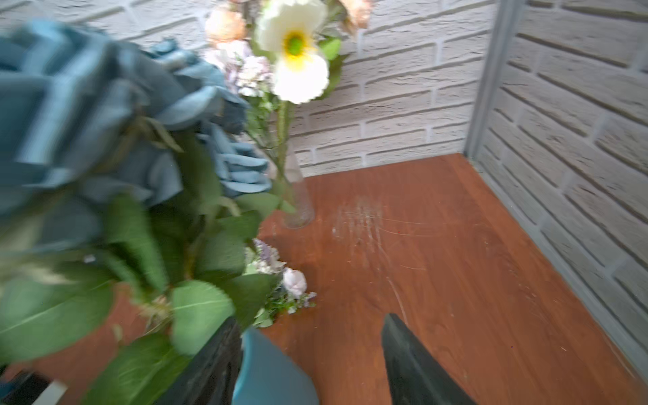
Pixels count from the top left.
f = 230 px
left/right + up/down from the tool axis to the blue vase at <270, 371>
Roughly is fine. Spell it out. left: three centimetres, down: twelve centimetres
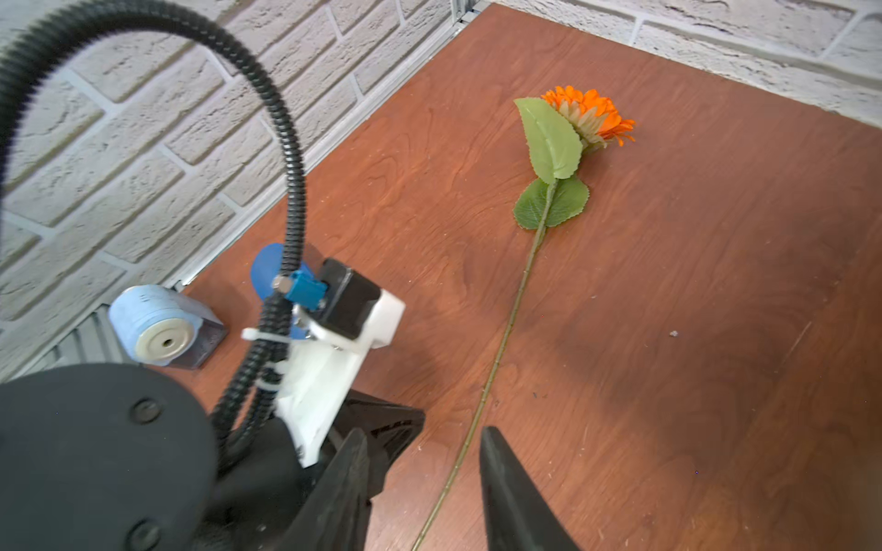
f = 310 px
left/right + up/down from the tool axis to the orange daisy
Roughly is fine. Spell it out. right: eighteen centimetres, up: eight centimetres
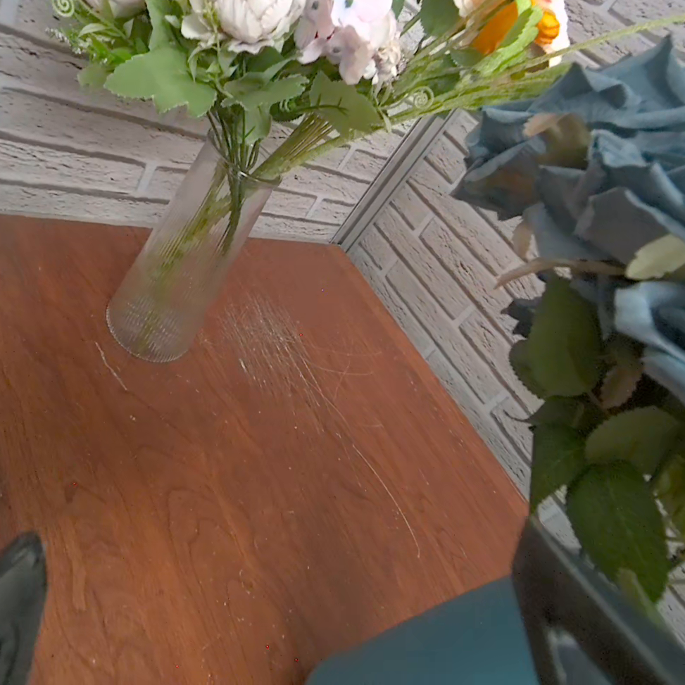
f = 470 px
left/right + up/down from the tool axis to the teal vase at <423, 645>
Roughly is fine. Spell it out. right: eight centimetres, down: nineteen centimetres
